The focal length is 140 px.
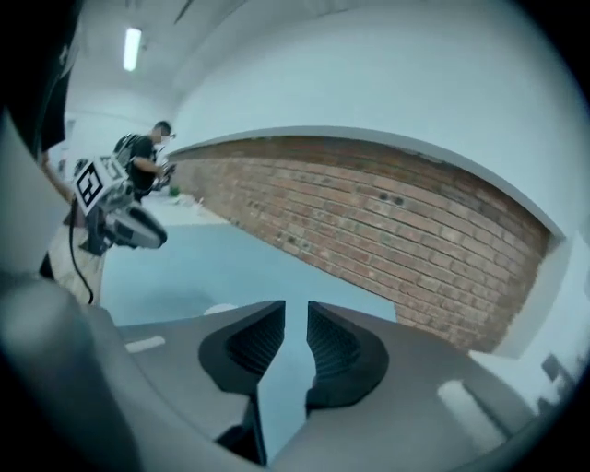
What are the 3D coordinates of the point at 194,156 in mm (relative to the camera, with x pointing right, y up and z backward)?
(-1342, 1042, -1449)

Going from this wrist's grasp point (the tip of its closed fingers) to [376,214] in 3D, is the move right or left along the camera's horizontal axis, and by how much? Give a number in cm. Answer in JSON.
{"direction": "right", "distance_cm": 35.0}

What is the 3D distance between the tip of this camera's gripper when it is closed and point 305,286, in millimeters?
443

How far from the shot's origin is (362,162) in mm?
553

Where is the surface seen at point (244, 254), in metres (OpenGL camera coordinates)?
(-0.249, -0.094, -0.638)

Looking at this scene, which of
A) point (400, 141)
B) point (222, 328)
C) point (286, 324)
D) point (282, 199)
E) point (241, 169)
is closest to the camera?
point (222, 328)

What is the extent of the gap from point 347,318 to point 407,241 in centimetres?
59.4

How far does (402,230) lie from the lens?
49.8cm

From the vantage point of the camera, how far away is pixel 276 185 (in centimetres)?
80.5

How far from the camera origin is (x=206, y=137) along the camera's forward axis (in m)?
1.042

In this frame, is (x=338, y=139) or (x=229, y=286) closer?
(x=229, y=286)

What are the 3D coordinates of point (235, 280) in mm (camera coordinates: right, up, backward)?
(-209, -155, -440)

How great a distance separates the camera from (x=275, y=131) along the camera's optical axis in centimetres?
67.0

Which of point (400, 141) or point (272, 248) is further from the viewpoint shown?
point (272, 248)

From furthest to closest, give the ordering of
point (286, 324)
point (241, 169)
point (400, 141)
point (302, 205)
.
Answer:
point (241, 169)
point (302, 205)
point (400, 141)
point (286, 324)

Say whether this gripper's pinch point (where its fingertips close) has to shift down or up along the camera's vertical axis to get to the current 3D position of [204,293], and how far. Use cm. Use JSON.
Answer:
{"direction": "down", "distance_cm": 11.3}

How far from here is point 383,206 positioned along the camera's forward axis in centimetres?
53.2

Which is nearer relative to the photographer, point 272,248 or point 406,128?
point 406,128

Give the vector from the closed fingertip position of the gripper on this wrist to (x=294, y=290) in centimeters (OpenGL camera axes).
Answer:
(-0.1, -14.6, -37.2)

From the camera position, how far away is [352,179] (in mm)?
587

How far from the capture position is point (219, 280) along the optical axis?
0.411 metres

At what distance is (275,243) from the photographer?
830 millimetres

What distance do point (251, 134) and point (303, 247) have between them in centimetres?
80.7

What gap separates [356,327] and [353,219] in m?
0.593

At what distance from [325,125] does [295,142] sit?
262 mm

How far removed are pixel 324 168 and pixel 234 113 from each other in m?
0.865
